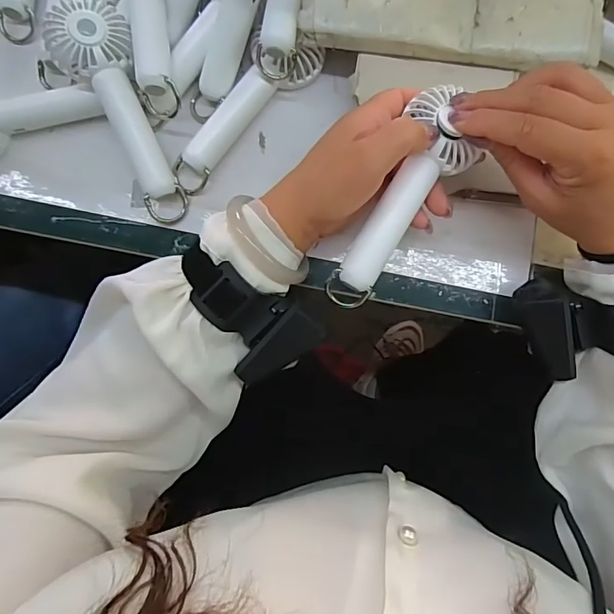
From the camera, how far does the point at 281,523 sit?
0.25 meters

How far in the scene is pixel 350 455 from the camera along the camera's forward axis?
53.8 centimetres

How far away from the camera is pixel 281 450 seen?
499 millimetres

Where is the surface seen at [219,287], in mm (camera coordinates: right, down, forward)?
(-53, -14, 283)

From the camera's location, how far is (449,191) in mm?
335

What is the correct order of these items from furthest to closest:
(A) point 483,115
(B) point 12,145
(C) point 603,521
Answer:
1. (B) point 12,145
2. (C) point 603,521
3. (A) point 483,115

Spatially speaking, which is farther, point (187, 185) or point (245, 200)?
point (187, 185)

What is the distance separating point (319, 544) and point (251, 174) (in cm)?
25.4

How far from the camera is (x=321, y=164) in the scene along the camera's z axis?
0.857 ft

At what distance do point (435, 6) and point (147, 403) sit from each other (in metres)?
0.34

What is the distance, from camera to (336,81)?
34.4 centimetres

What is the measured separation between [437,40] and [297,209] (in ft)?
0.54

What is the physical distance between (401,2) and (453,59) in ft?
0.18

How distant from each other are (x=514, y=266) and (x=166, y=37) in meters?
0.32

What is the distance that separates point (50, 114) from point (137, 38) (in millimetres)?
102

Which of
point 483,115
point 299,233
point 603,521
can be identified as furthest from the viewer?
point 603,521

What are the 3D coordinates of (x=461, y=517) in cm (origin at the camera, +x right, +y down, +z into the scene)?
(9.3, 12.3, 28.0)

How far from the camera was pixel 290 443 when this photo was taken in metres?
0.51

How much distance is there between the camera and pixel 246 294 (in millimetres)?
284

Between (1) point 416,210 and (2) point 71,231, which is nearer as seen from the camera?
(1) point 416,210

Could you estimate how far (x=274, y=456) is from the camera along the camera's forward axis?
0.50m

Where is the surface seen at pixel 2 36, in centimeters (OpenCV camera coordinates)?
(-25.3, -22.7, 36.6)
